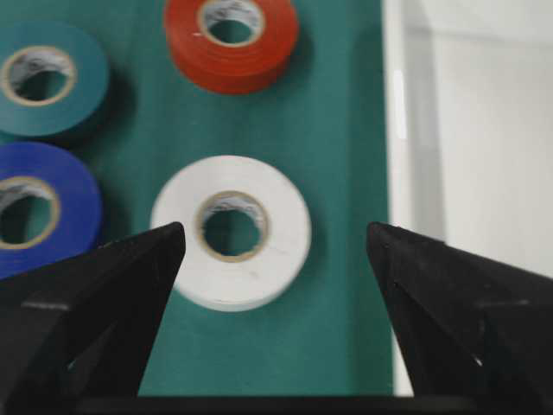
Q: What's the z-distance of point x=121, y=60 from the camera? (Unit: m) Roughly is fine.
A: Looks like 0.32m.
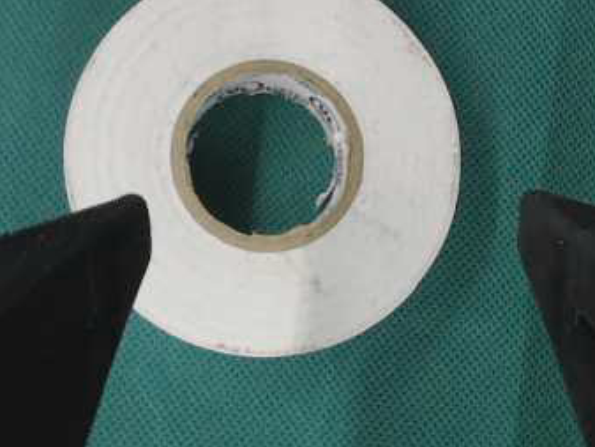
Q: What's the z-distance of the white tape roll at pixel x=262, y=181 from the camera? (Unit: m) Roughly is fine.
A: Looks like 0.23m.
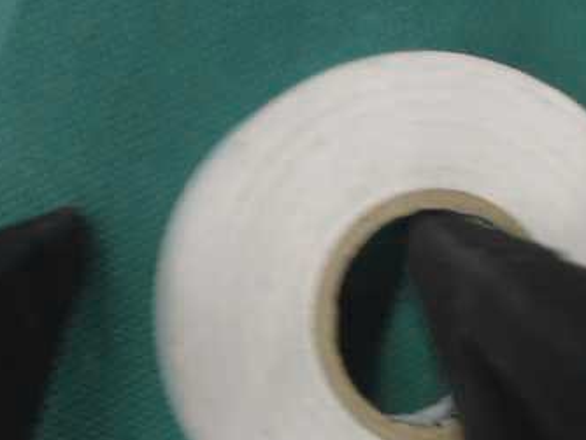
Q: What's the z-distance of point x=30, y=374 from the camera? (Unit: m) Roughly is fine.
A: Looks like 0.14m.
